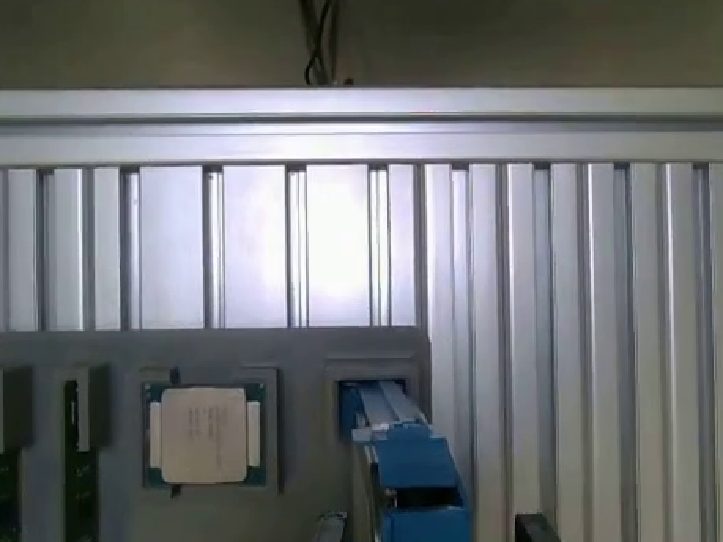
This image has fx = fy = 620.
### Give me the range from the camera to point <186, 427>. (Unit: inches) Digits only.
10.7

### Which is nearest the camera out of point <419, 7> and point <215, 509>?
point <215, 509>

### What's the distance from my viewpoint to point <619, 22>, in inches? Digits only.
45.7

### Work out how far point <134, 371> is from the camera's viewpoint. (Unit: inches) Digits only.
11.3

### how far apart point <619, 22> and point <572, 284>
(Unit: inches) Digits only.
41.7

### does point <370, 104> sit further than 20 inches away from the lens
(yes/no)
no

### please estimate depth for point <572, 284>
(Unit: inches) Digits only.
11.8

### If you stretched a string from point <186, 427> straight to point <370, 104>, how long would it be, in inches? Digits only.
6.8

